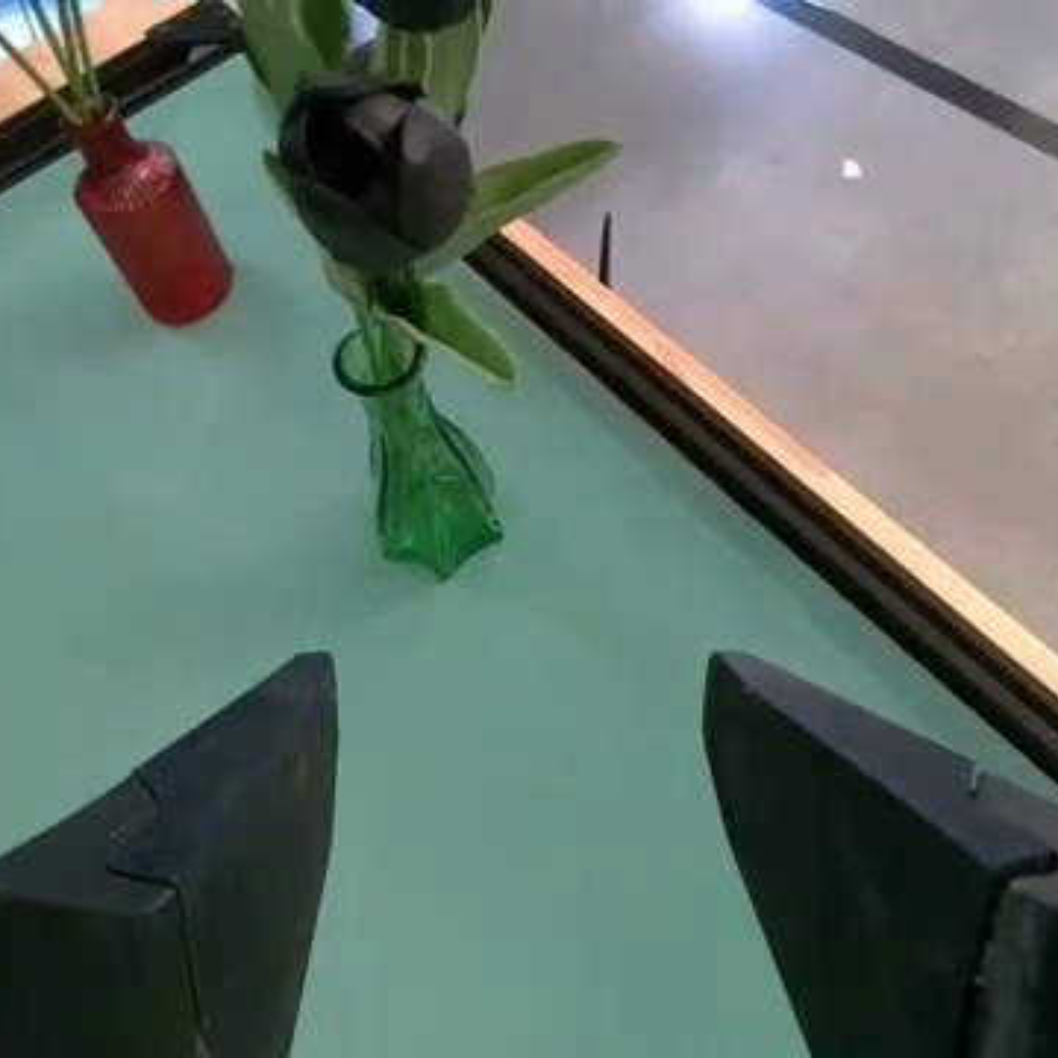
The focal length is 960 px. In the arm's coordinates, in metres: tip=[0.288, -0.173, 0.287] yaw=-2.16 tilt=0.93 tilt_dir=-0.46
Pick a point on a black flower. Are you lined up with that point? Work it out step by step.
Black flower: at (371, 151)
Going straight down, the gripper lands at: (617, 987)
Gap right in the image ≈ -0.022 m
Gap up in the image ≈ 0.089 m
Image right, in the arm's axes = (cos(yaw), sin(yaw)) = (cos(-2.16), sin(-2.16)) = (-0.556, -0.831)
Image up, in the arm's axes = (-sin(yaw), cos(yaw)) = (0.831, -0.556)
Move = gap right · image right + gap up · image up = -0.022 · (-0.556, -0.831) + 0.089 · (0.831, -0.556) = (0.086, -0.031) m
New position = tip + move = (0.288, -0.173) + (0.086, -0.031) = (0.374, -0.204) m
Length of the move = √(0.086² + (-0.031)²) = 0.091 m
Lined up (within 0.02 m)? 0.091 ≥ 0.02, so no
